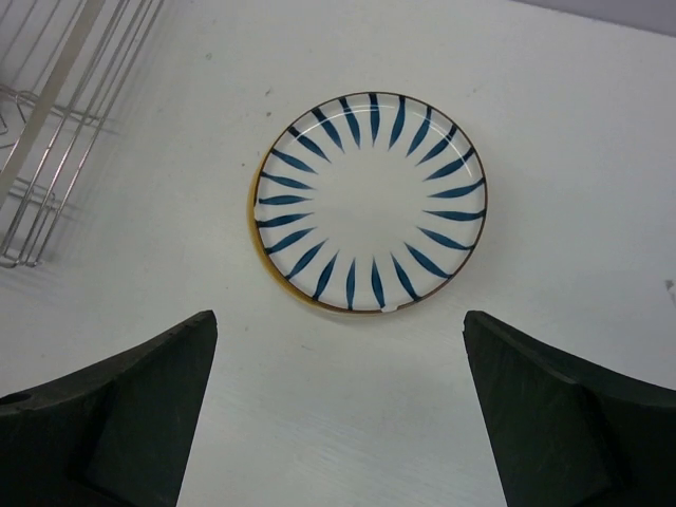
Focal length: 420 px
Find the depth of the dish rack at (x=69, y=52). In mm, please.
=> approximately 503 mm
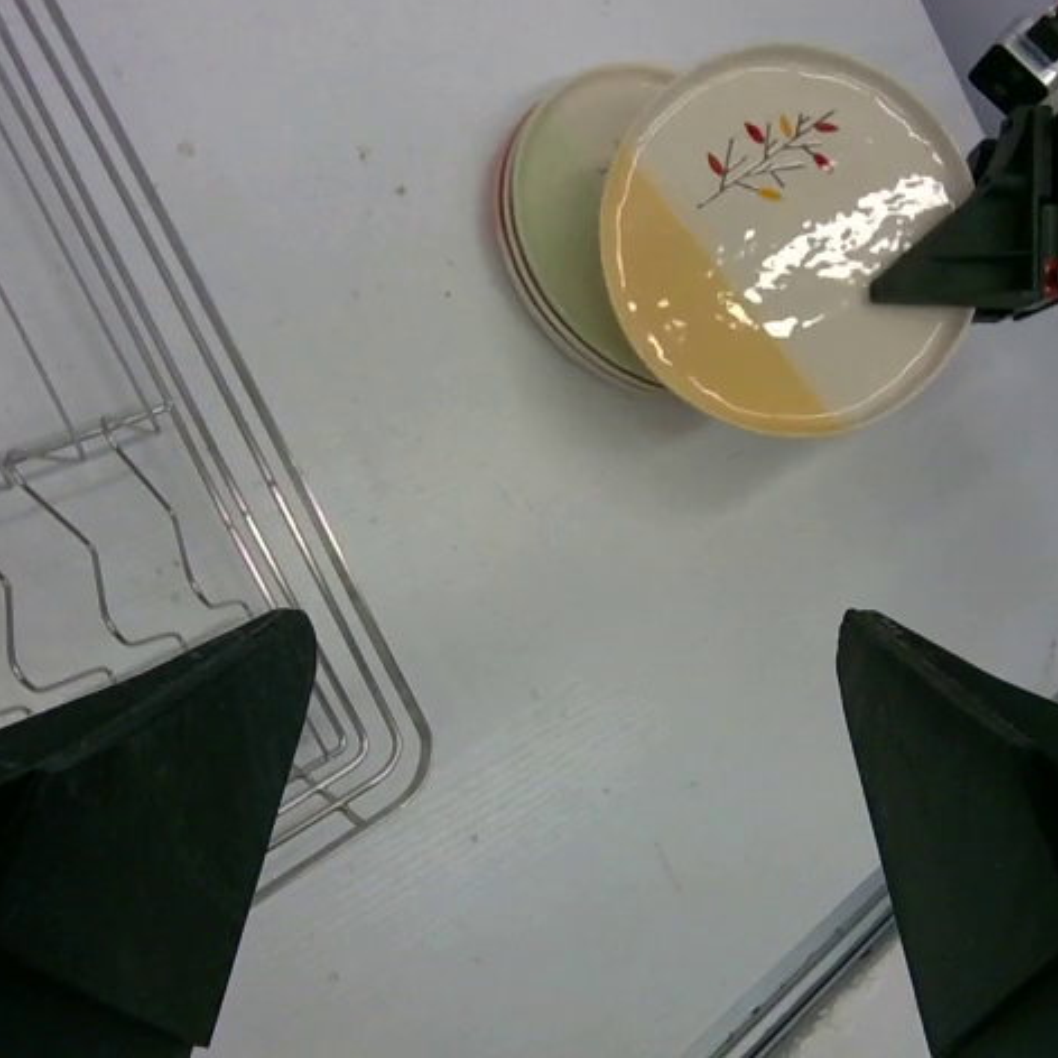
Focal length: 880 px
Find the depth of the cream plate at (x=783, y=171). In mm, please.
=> approximately 458 mm
